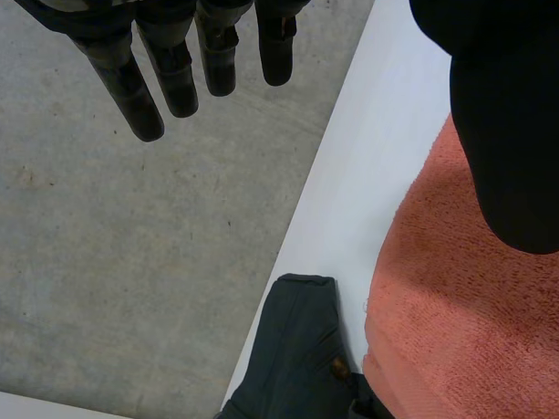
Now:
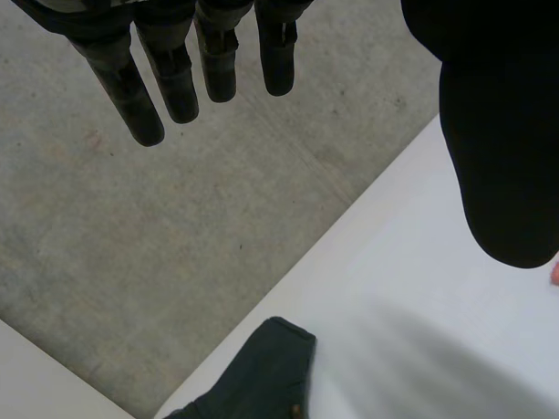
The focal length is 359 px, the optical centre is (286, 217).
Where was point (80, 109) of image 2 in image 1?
out of view
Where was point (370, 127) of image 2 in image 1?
[310, 42]
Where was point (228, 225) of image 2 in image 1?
[206, 206]
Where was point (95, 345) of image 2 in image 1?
[127, 380]
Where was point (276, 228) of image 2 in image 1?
[257, 189]
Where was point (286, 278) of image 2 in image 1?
[288, 235]
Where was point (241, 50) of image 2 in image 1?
hidden
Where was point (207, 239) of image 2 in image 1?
[191, 230]
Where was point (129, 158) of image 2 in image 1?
[71, 180]
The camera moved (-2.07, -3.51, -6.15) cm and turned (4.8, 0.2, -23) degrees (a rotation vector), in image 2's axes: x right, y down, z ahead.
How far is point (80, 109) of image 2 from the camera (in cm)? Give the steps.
Same point in image 1: out of view, so can't triangulate
Depth ≈ 59.5 cm
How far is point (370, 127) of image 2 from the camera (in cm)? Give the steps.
Same point in image 1: (310, 42)
Lens distortion: small
Corrected for the turn = (310, 42) rotated by (-4.8, -0.2, 23) degrees = (366, 99)
Shift in y = 99 - 127 = -28 px
Pixels from centre = 99 - 217 = -118 px
Depth = (focal length · move down - pixels from centre · move ahead) / shift = (359 · (-3.51) - (-118) · (-6.15)) / (-28) = (-1260.09 - 725.7) / (-28) = -1985.79 / (-28) = 70.9 cm
